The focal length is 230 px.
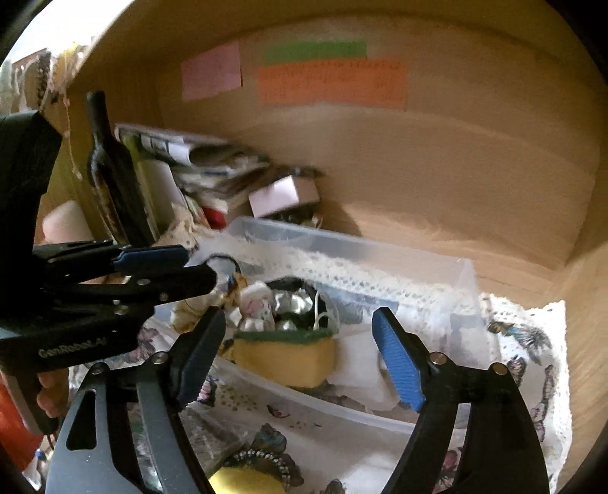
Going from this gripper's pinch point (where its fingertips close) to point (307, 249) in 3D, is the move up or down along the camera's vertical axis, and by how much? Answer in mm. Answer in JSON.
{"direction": "up", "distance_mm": 40}

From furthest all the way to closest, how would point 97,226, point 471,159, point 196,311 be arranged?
point 97,226 > point 471,159 > point 196,311

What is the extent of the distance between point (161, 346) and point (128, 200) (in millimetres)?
194

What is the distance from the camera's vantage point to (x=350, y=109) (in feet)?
0.828

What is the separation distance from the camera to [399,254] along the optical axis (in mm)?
213

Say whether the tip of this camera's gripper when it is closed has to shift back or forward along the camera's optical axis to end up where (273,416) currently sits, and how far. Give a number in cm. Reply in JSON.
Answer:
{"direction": "forward", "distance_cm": 2.1}

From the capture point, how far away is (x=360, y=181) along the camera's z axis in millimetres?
303

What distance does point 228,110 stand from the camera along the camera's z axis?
323mm

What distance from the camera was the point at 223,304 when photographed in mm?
189

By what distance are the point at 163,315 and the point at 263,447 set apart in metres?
0.136

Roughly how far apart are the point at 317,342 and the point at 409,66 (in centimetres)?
29.6

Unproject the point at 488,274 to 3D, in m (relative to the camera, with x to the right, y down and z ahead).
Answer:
(0.290, 0.034, 0.270)

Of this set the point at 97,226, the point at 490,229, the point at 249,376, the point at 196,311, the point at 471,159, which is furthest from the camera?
the point at 97,226

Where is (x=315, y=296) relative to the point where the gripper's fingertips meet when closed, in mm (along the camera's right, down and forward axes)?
(14, 3, 80)

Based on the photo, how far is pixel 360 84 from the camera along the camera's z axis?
22.6 centimetres

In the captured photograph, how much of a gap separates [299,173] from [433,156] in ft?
0.577

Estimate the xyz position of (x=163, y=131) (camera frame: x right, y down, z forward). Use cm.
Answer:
(-18.5, -16.6, 25.3)

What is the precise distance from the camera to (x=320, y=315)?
19.5 centimetres

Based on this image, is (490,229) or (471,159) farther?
(490,229)

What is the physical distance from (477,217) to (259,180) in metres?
0.294

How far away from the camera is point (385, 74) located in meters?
0.205

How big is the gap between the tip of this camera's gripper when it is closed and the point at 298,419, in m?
0.095

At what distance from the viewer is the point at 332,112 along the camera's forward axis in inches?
10.41

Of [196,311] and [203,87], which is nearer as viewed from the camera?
[196,311]

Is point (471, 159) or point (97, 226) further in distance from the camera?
point (97, 226)

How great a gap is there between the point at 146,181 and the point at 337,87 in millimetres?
309

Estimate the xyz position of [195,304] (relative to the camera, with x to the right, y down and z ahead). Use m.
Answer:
(-0.086, 0.044, 0.181)
